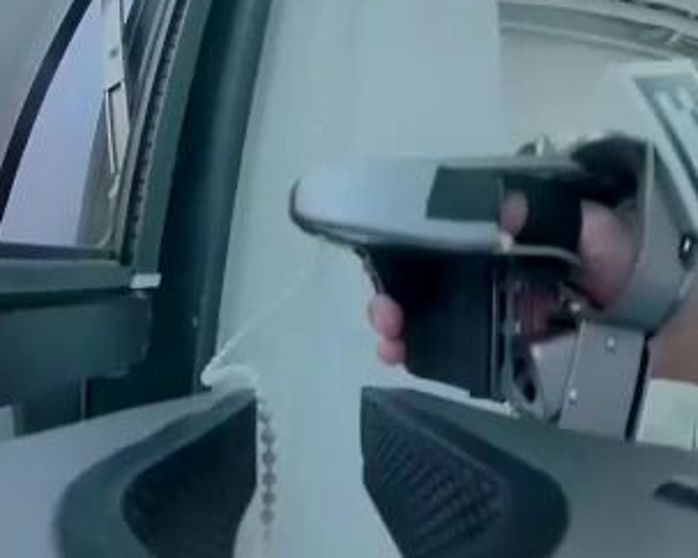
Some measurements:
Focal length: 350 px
Operator: Give the depth of the spot at (40, 247) relative to the camera. (in m) Answer in a sentence.
Robot: Judging by eye, the spot at (40, 247) is 0.169 m from the camera.
Operator: distance from camera to the spot at (35, 393) in m? Answer in a sentence.
Robot: The z-distance from the camera to the spot at (35, 393) is 0.175 m.
Operator: Give me the range from the camera to the spot at (190, 14). (in m) Answer in a sentence.
Robot: The spot at (190, 14) is at a depth of 0.224 m.
Operator: Please determine whether the spot at (31, 247) is closer to the camera than the spot at (38, 107). True or false?
Robot: true
Operator: What is the distance between the camera and the spot at (157, 1) in m? Answer in a sentence.
Robot: Along the camera's viewing axis, the spot at (157, 1) is 0.261 m out.
Operator: In this picture, how far from the camera is the spot at (130, 35) in m? Answer in a sentence.
Robot: Relative to the camera, the spot at (130, 35) sits at a depth of 0.267 m.
